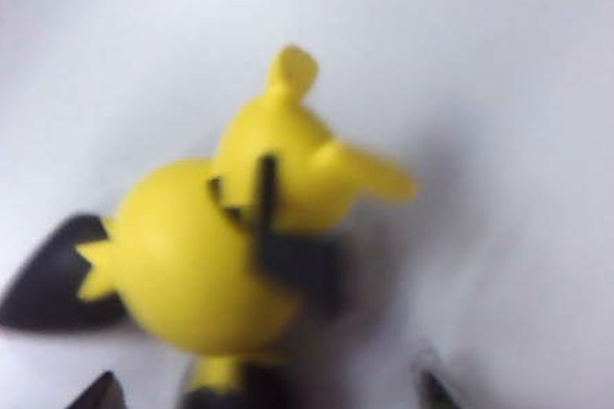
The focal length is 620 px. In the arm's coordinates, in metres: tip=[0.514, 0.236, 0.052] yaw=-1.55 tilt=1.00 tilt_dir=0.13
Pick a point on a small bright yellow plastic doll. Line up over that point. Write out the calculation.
Small bright yellow plastic doll: pixel (240, 249)
Going straight down, the gripper lands at: (270, 380)
Error right in the picture ≈ -0.001 m
Error up in the picture ≈ 0.017 m
Picture right, in the arm's axes = (cos(yaw), sin(yaw)) = (cos(-1.55), sin(-1.55)) = (0.021, -1.000)
Picture up, in the arm's axes = (-sin(yaw), cos(yaw)) = (1.000, 0.021)
Move = error right × picture right + error up × picture up = -0.001 × (0.021, -1.000) + 0.017 × (1.000, 0.021) = (0.017, 0.001) m
Goal = tip + move = (0.514, 0.236) + (0.017, 0.001) = (0.531, 0.237) m
Length of the move = √(0.017² + 0.001²) = 0.017 m
Lined up before moving (within 0.02 m)? 0.017 < 0.02, so yes
